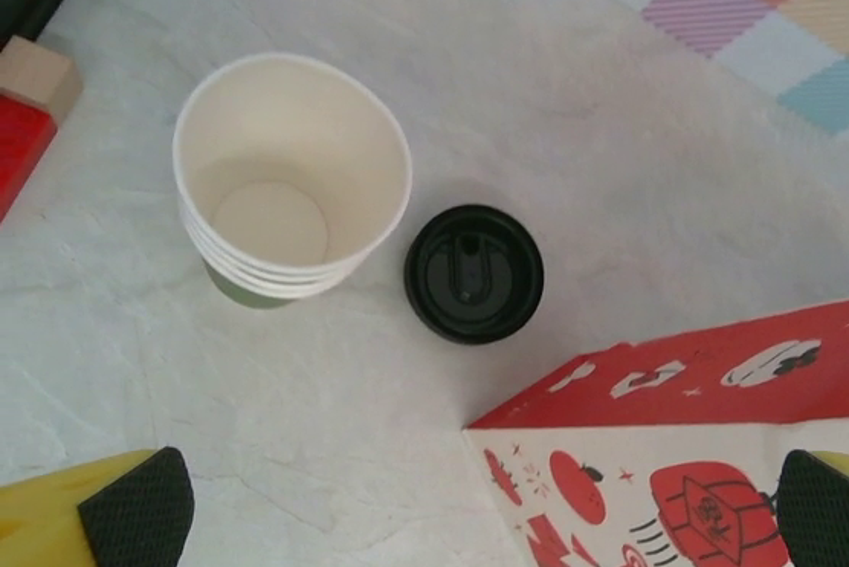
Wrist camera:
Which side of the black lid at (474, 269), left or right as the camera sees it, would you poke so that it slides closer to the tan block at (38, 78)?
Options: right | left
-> right
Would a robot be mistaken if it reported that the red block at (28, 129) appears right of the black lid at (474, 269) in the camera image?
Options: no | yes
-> yes
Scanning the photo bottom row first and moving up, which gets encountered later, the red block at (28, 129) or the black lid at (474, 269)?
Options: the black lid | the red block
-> the red block
